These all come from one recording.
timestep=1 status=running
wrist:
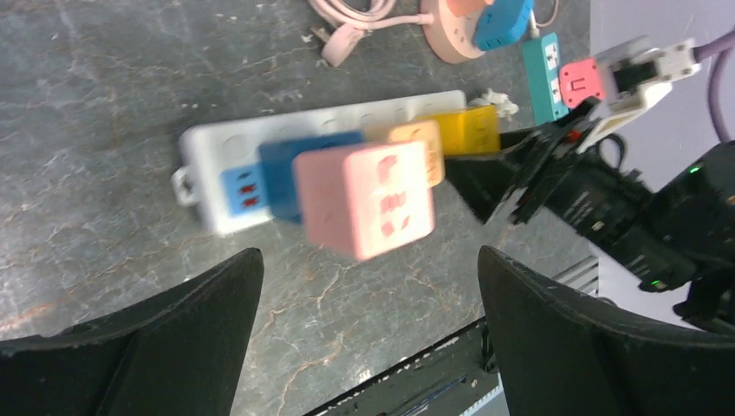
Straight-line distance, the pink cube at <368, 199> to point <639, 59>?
7.4 inches

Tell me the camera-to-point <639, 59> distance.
8.9 inches

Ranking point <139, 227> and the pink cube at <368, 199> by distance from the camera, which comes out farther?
point <139, 227>

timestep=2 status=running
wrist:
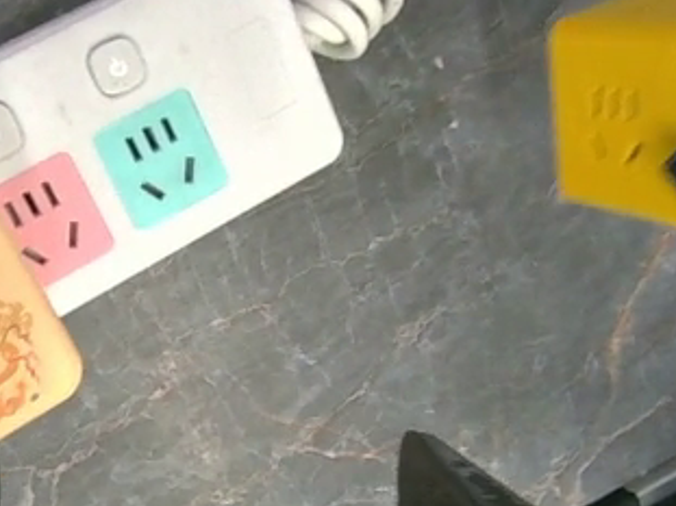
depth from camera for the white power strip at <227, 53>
11.6 inches

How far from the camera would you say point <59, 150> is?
10.8 inches

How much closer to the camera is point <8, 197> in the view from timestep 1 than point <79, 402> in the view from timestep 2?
3.9 inches

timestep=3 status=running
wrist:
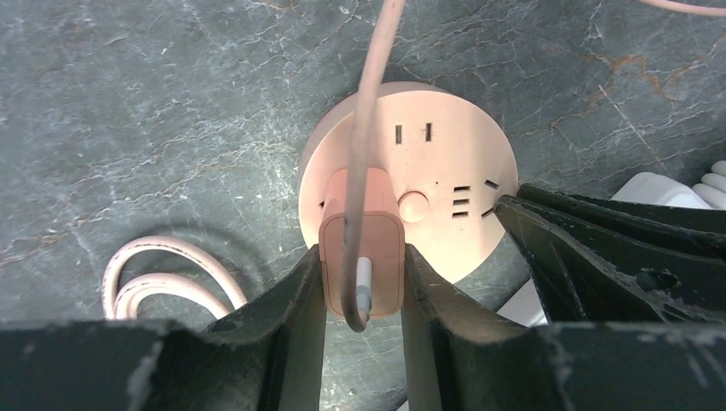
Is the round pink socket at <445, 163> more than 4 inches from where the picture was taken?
yes

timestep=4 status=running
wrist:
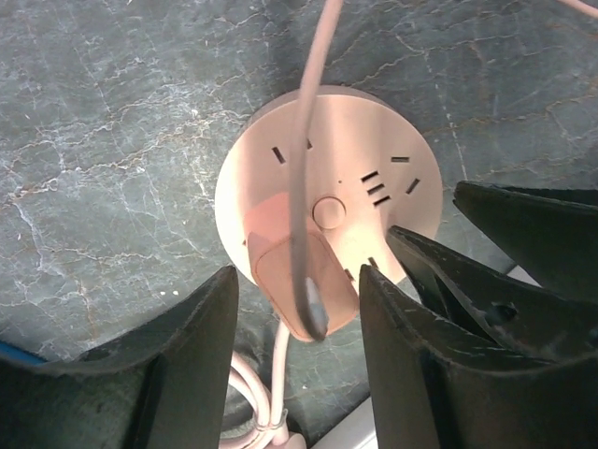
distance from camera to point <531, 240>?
6.0 inches

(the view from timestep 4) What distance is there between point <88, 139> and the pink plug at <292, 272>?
4.9 inches

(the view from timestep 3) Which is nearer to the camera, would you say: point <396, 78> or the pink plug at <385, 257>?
the pink plug at <385, 257>

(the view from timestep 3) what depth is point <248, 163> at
7.6 inches

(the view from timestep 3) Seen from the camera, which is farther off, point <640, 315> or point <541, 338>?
point <640, 315>

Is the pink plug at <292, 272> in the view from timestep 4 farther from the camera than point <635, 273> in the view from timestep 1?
no

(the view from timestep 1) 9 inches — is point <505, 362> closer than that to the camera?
yes

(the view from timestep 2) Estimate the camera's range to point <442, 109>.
14.7 inches

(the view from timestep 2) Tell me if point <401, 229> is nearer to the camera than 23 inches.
yes

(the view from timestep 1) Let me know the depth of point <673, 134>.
25.5 inches

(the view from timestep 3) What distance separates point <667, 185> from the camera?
6.9 inches

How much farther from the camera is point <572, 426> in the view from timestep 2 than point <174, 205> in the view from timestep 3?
9.2 inches

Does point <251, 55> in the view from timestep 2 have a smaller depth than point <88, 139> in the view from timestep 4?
no

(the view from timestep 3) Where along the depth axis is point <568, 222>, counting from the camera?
5.2 inches

